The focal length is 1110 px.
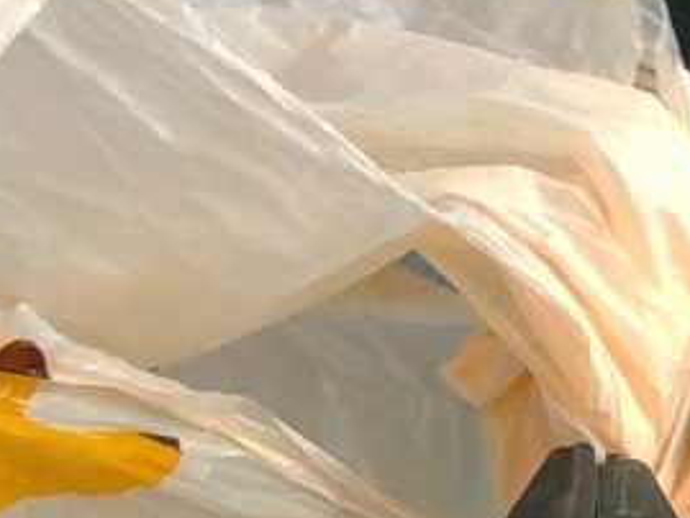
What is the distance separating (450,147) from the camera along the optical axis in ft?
0.532

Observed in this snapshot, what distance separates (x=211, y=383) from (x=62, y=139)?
0.041 meters

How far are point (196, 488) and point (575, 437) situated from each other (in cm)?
5.3

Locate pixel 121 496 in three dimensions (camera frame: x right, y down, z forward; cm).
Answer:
(-2.9, 3.2, 15.7)

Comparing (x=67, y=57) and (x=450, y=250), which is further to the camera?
(x=67, y=57)

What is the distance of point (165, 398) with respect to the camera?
159mm

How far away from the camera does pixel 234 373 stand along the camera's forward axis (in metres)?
0.180

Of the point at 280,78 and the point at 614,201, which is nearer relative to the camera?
the point at 614,201

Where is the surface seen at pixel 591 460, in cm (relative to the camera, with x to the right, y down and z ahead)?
(3.1, 2.5, 13.5)

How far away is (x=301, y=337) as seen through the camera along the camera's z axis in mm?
177

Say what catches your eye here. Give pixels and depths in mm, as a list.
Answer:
- plastic bag (165,208): 168 mm

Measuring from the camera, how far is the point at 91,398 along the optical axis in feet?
0.515

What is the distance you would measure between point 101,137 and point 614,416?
8.4 cm

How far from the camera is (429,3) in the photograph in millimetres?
187

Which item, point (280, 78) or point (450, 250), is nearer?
point (450, 250)

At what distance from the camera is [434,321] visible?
0.169m

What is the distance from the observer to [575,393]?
14.2 cm

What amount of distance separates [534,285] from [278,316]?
4.0 centimetres
